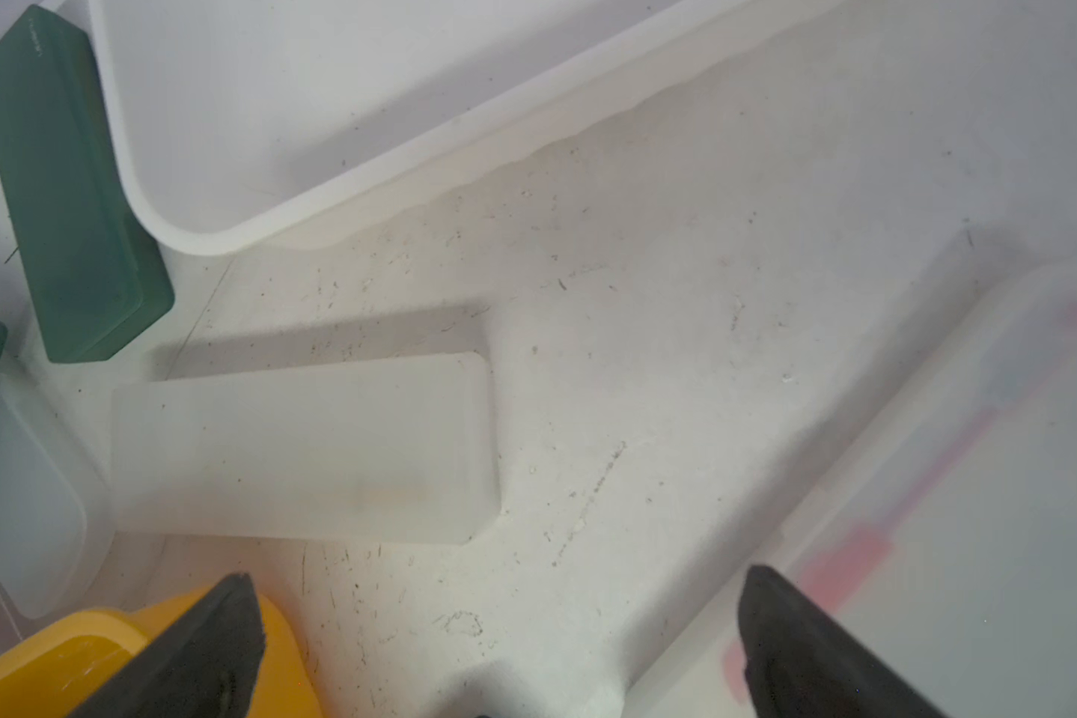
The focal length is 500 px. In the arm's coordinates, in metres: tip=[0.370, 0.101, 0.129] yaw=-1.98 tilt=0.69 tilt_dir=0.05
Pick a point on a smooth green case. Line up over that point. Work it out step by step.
Smooth green case: pixel (99, 284)
Spot straight below the gripper: (590, 489)
Offset right in the picture ≈ -0.253 m
Offset up in the picture ≈ 0.085 m
Picture right, in the arm's axes = (cos(yaw), sin(yaw)) = (cos(-1.98), sin(-1.98)) = (-0.398, -0.917)
Picture up, in the arm's axes = (-sin(yaw), cos(yaw)) = (0.917, -0.398)
Move = offset right * picture right + offset up * picture up = -0.253 * (-0.398, -0.917) + 0.085 * (0.917, -0.398) = (0.179, 0.198) m
Goal = tip + move = (0.370, 0.101) + (0.179, 0.198) = (0.549, 0.299) m
Length of the move = sqrt(0.179^2 + 0.198^2) = 0.267 m
Lined up to begin with (within 0.02 m)? 0.267 >= 0.02, so no
